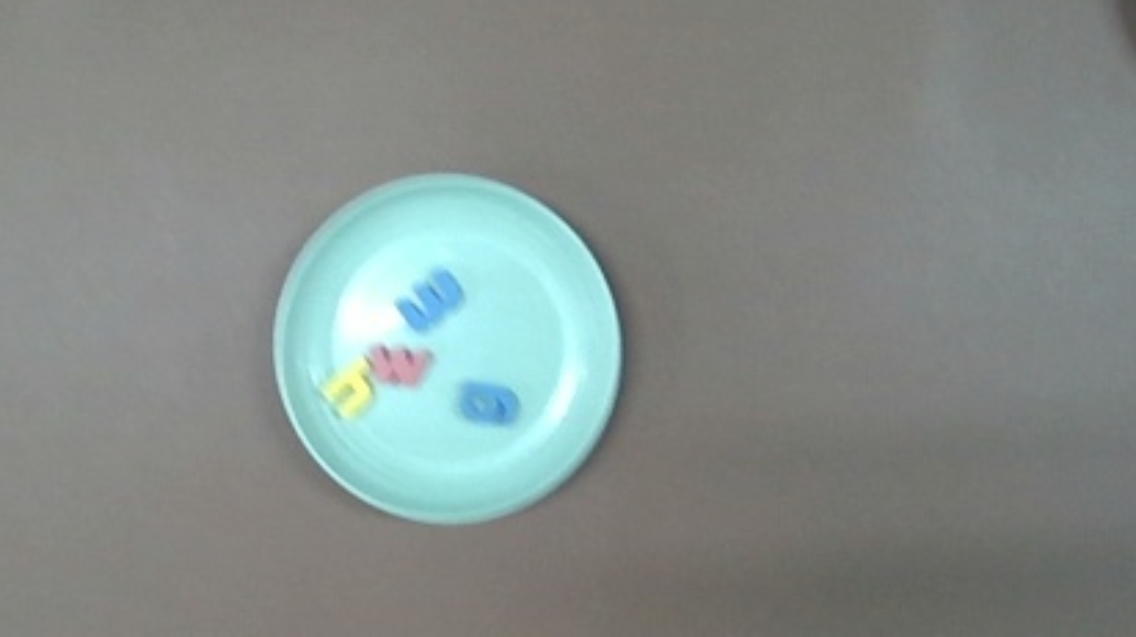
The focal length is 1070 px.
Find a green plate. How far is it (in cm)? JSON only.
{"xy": [445, 318], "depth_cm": 63.7}
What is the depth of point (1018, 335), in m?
0.622
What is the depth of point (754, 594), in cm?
64.4
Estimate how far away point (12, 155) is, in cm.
65.4
